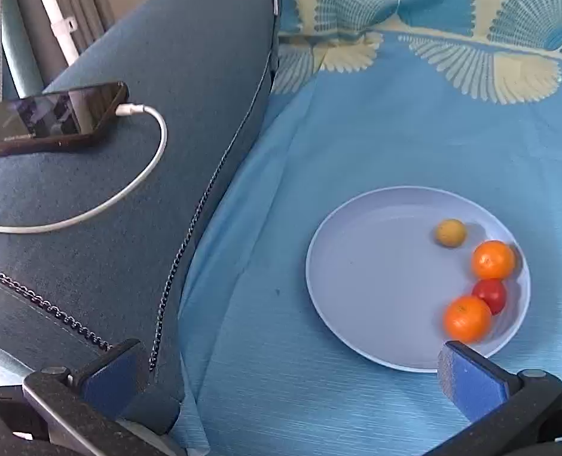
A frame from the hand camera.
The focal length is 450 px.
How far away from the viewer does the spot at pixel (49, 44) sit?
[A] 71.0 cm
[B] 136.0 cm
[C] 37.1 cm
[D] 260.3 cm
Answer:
A
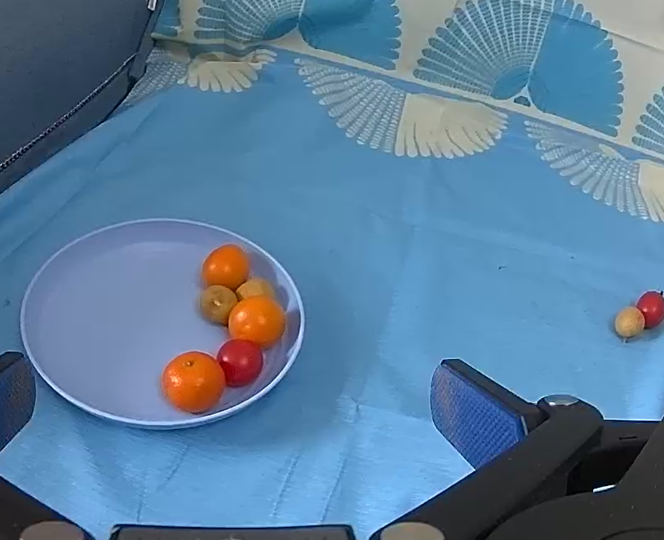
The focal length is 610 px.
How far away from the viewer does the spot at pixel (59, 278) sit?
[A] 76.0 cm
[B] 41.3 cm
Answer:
B
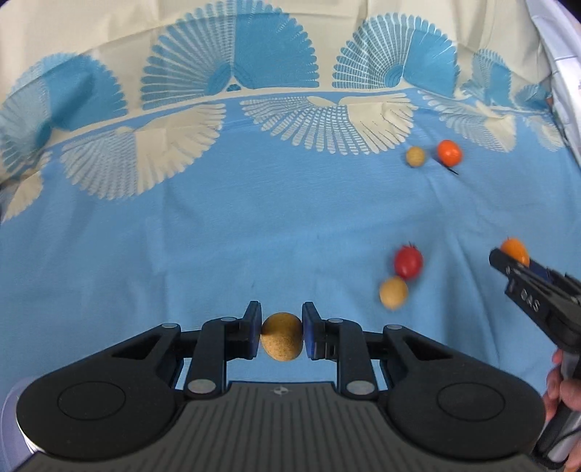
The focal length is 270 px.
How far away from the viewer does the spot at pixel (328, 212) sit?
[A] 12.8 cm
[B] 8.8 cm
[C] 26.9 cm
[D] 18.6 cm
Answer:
C
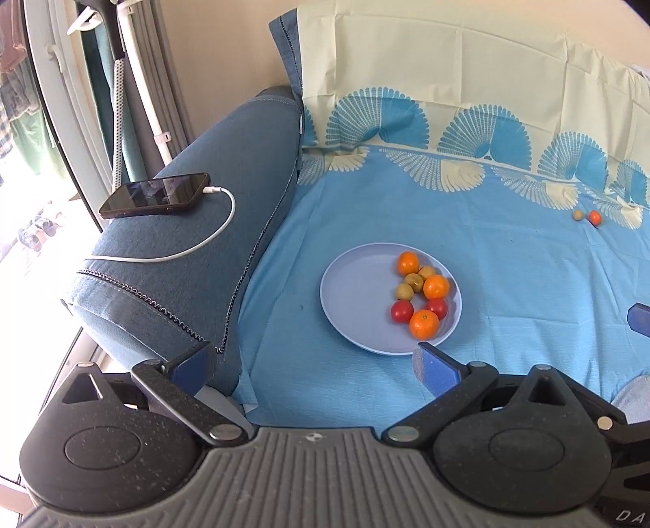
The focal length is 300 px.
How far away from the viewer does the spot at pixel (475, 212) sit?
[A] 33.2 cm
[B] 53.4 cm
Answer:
B
